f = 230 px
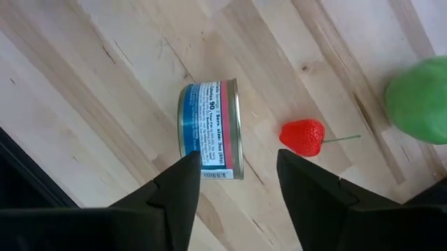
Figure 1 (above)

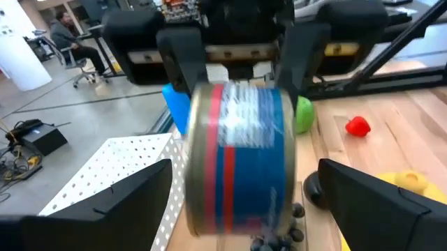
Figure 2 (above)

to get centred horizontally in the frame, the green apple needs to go left.
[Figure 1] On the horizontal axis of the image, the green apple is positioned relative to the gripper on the right.
